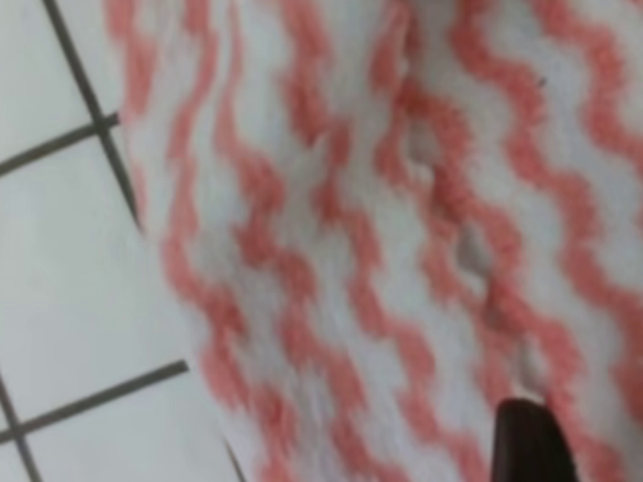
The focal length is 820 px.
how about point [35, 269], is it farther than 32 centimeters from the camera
no
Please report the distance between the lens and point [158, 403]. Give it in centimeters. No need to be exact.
17
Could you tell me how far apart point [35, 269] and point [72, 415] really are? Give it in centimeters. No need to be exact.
3
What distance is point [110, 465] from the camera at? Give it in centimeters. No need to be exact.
17
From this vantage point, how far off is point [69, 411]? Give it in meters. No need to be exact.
0.17
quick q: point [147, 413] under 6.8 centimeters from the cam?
no
